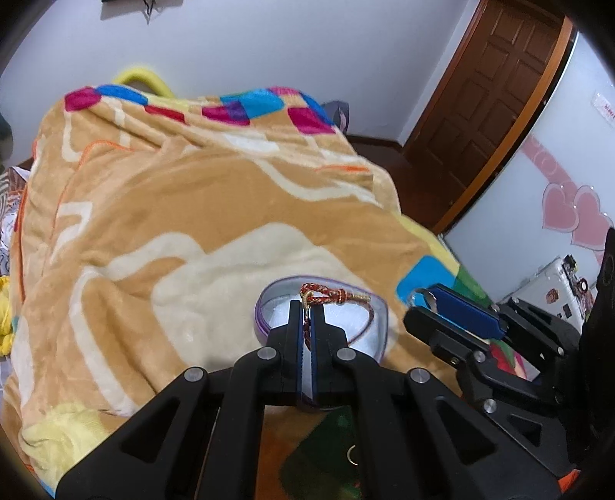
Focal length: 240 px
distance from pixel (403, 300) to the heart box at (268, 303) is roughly one hundred thirty-nine millimetres
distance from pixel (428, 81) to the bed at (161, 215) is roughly two thousand one hundred fifty-seven millimetres
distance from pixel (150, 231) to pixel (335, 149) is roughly four hundred seventy-one millimetres
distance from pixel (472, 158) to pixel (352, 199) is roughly one thousand six hundred sixty-four millimetres
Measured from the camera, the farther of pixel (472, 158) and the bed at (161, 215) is pixel (472, 158).
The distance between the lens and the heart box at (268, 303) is one hundred sixty-six millimetres.
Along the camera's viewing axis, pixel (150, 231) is one hundred seventy-eight millimetres out.
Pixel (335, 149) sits five hundred thirty-six millimetres from the camera.
